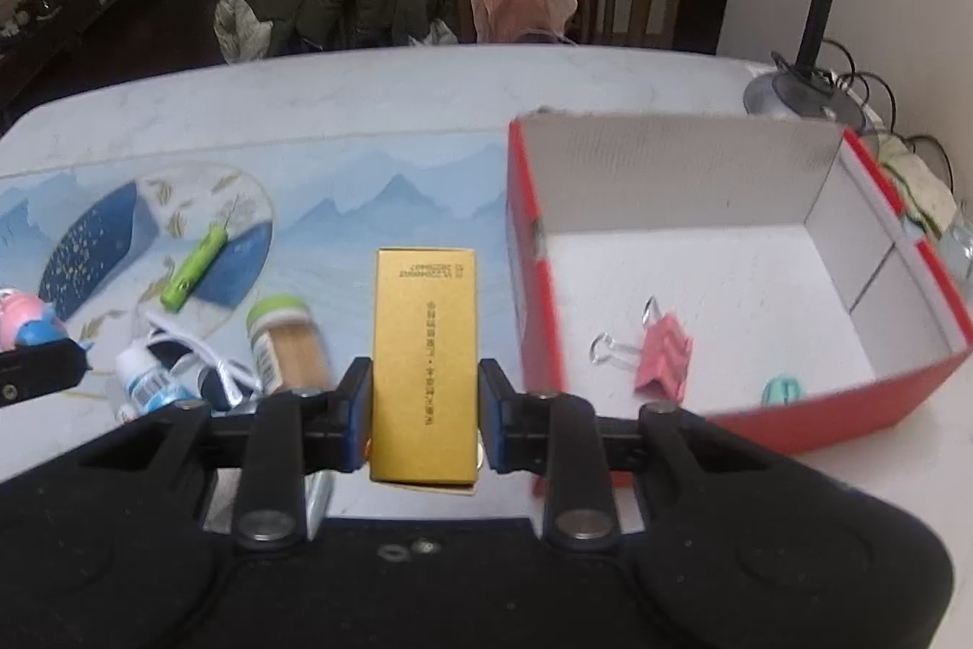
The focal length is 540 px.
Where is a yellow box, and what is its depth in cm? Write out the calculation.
Location: (427, 362)
Opposite edges: (423, 488), (432, 248)
Apparent size = sqrt((432 - 423)**2 + (488 - 248)**2) = 240 px
Actual size ~ 6.6 cm
Distance = focal length * actual size / apparent size = 540 * 6.6 / 240 = 14.8 cm
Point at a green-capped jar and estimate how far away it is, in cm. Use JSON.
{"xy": [287, 344], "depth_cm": 32.4}
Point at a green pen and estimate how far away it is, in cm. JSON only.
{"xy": [195, 267], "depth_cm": 41.2}
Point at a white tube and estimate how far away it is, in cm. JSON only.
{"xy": [146, 383], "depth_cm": 31.8}
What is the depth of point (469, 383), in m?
0.139
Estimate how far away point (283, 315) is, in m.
0.337
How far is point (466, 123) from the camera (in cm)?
54.0
